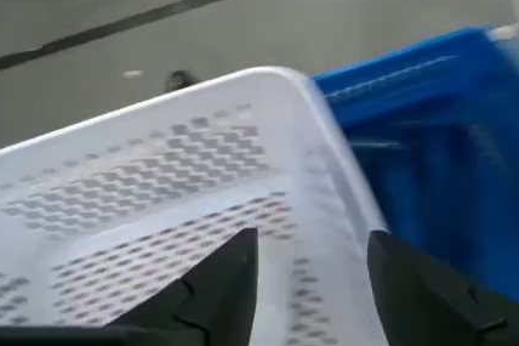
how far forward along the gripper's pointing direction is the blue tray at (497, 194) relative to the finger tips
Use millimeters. 111 millimeters.
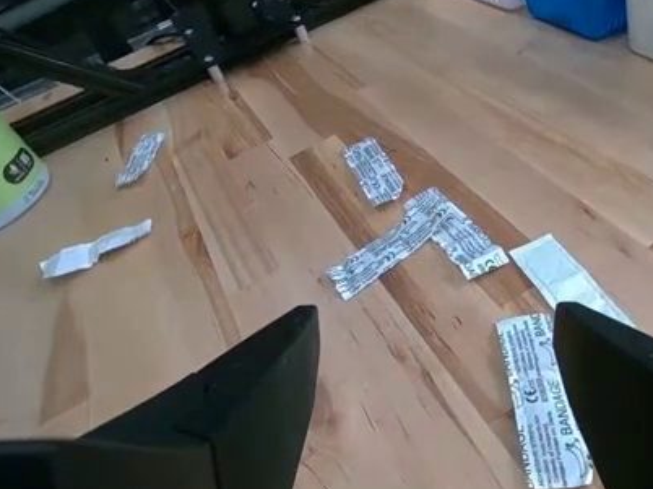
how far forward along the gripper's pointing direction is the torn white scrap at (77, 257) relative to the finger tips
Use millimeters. 271 millimeters.
